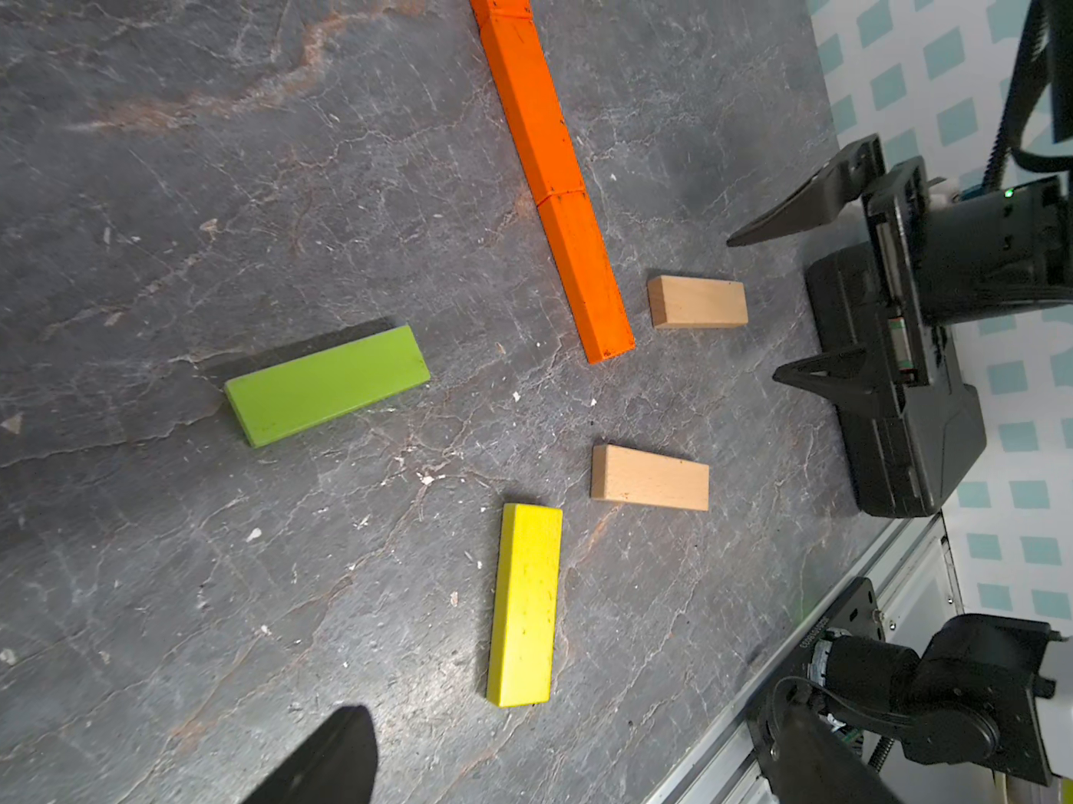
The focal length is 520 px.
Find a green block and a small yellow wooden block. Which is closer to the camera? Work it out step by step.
Green block: at (307, 391), depth: about 20.2 cm
Small yellow wooden block: at (522, 654), depth: about 24.7 cm
Depths: 20.2 < 24.7
Closer to the camera: green block
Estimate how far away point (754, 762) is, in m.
0.366
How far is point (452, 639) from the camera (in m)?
0.241
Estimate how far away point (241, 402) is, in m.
0.189
